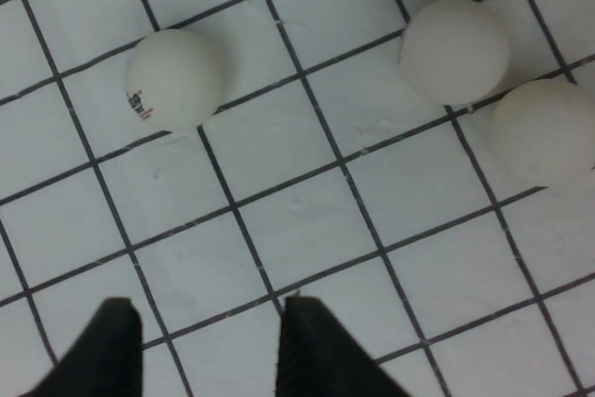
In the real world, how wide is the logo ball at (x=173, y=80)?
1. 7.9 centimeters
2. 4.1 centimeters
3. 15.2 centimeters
2. 4.1 centimeters
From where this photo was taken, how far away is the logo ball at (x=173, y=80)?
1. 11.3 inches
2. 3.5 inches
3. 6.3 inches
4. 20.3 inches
1. 11.3 inches
